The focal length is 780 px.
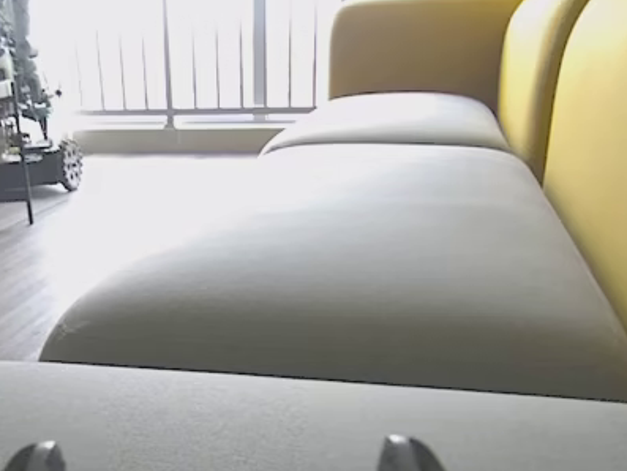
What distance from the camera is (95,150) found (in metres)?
4.249

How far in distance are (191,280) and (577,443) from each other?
461mm

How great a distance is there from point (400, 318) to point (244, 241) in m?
0.273

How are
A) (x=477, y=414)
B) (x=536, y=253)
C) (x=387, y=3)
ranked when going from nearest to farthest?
(x=477, y=414) < (x=536, y=253) < (x=387, y=3)

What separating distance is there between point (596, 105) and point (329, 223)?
44.1 centimetres

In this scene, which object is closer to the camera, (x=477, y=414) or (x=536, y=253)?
(x=477, y=414)

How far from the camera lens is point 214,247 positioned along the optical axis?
92.0cm

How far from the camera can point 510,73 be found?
2377 mm

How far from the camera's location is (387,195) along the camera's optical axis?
1.184 m

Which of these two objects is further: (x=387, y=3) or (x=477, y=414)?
(x=387, y=3)

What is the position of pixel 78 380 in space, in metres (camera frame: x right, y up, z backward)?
(-0.163, -0.098, -0.521)

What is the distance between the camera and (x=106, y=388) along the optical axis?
50.8 cm

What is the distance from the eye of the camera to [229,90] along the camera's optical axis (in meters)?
4.318

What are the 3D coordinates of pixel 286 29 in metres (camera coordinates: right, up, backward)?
(-0.155, 1.018, -4.235)

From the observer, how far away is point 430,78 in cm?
300.0

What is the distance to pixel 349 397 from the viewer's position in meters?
0.501

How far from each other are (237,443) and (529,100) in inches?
62.89

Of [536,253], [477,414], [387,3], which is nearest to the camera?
[477,414]

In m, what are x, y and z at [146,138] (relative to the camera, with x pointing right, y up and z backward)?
(-0.895, 0.511, -4.241)

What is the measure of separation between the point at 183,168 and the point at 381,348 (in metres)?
3.147

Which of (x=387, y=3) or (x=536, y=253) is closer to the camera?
(x=536, y=253)

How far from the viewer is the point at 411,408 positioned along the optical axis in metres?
0.485

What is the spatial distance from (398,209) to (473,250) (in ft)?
0.673
